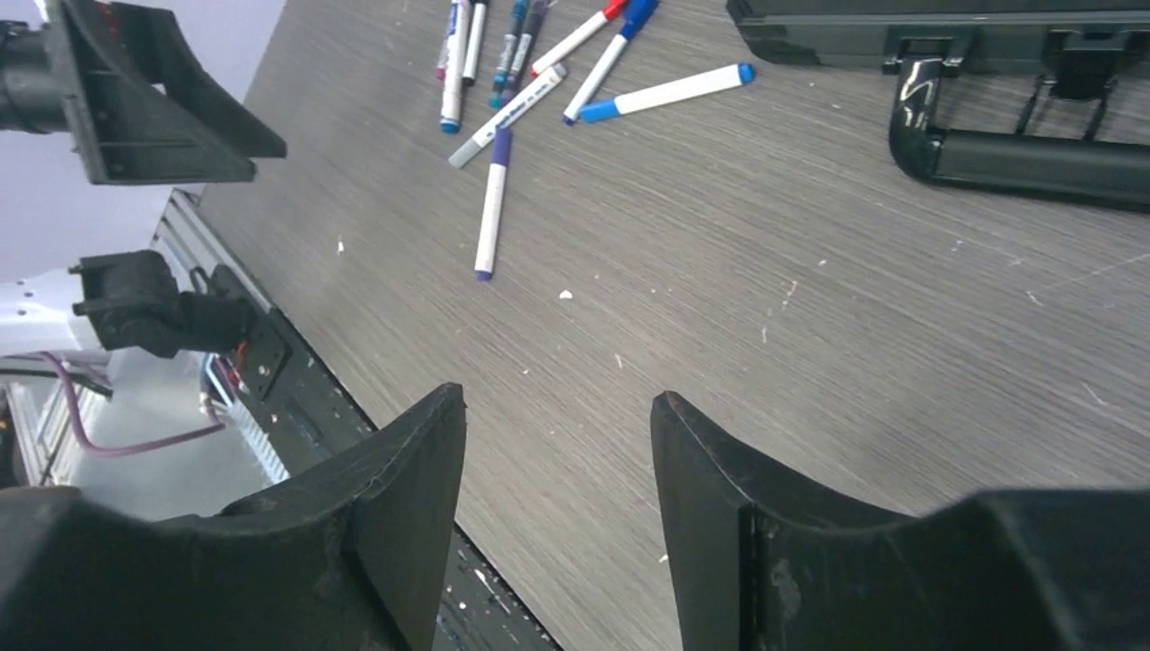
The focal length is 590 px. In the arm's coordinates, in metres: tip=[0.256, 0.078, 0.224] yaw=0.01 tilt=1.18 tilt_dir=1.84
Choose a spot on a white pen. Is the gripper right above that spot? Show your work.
White pen: pixel (540, 87)
Spot straight below the gripper: (766, 437)
Gap right in the image ≈ -0.144 m
Gap up in the image ≈ 0.267 m
Image right, in the arm's axes = (cos(yaw), sin(yaw)) = (cos(0.01), sin(0.01)) = (1.000, 0.010)
Image up, in the arm's axes = (-sin(yaw), cos(yaw)) = (-0.010, 1.000)
Move = gap right × image right + gap up × image up = -0.144 × (1.000, 0.010) + 0.267 × (-0.010, 1.000) = (-0.147, 0.266) m
New position = tip + move = (0.256, 0.078) + (-0.147, 0.266) = (0.109, 0.344) m
Distance to move = √((-0.147)² + 0.266²) = 0.304 m
Lined up (within 0.02 m)? 0.304 ≥ 0.02, so no
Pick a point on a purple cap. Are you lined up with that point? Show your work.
Purple cap: pixel (501, 156)
Spot straight below the gripper: (766, 437)
Gap right in the image ≈ -0.185 m
Gap up in the image ≈ 0.224 m
Image right, in the arm's axes = (cos(yaw), sin(yaw)) = (cos(0.01), sin(0.01)) = (1.000, 0.010)
Image up, in the arm's axes = (-sin(yaw), cos(yaw)) = (-0.010, 1.000)
Move = gap right × image right + gap up × image up = -0.185 × (1.000, 0.010) + 0.224 × (-0.010, 1.000) = (-0.187, 0.222) m
New position = tip + move = (0.256, 0.078) + (-0.187, 0.222) = (0.069, 0.300) m
Distance to move = √((-0.187)² + 0.222²) = 0.290 m
Lined up (within 0.02 m)? 0.290 ≥ 0.02, so no
